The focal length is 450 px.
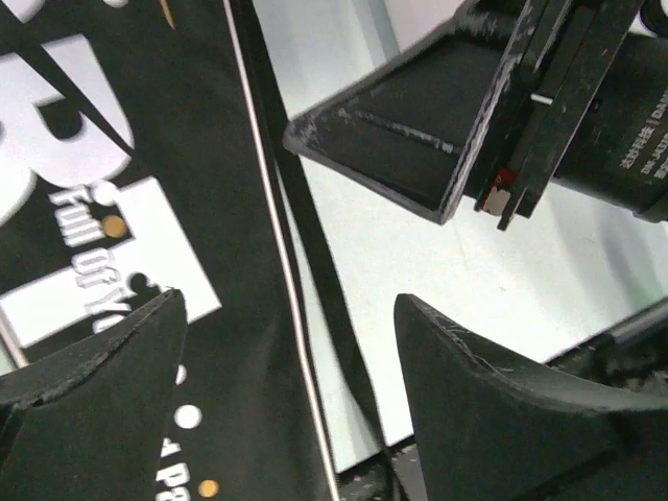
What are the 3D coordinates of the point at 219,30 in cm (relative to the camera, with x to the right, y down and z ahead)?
(-7.5, -14.4, 28.7)

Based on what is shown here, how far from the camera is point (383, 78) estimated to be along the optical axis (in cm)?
16.5

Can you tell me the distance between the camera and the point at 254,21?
0.318 metres

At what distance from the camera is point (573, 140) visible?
0.529 ft

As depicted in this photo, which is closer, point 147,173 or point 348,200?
point 147,173

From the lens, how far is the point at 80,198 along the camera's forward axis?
0.769ft

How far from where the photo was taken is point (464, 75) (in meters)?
0.154

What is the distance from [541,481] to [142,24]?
300 millimetres

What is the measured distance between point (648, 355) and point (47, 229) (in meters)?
0.494

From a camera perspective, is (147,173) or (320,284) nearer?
(147,173)

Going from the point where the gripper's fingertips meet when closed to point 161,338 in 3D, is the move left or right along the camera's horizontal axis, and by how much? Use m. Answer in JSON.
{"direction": "left", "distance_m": 0.032}

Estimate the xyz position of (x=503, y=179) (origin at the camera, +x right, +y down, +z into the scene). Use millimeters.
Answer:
(60, -25, 165)

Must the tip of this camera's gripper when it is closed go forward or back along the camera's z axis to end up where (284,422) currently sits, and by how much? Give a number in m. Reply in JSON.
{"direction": "forward", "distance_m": 0.109}

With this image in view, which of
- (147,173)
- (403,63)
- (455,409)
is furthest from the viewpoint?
(147,173)

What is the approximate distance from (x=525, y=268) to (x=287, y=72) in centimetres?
25.5

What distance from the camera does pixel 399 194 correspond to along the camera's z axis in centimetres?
16.2

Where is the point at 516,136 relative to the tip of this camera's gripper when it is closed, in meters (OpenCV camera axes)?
(0.079, -0.058, 0.015)

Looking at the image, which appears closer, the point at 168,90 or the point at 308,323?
the point at 168,90

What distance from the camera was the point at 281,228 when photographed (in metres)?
0.286

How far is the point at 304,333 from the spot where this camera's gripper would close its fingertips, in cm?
14.2

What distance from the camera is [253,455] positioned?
0.806ft

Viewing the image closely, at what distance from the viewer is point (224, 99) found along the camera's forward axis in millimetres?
281

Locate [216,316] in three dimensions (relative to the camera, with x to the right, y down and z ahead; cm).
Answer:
(-6.8, 3.8, 25.2)

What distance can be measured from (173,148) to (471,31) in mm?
180

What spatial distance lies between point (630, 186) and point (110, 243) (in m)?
0.237

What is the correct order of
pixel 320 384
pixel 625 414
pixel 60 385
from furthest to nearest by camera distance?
1. pixel 320 384
2. pixel 60 385
3. pixel 625 414
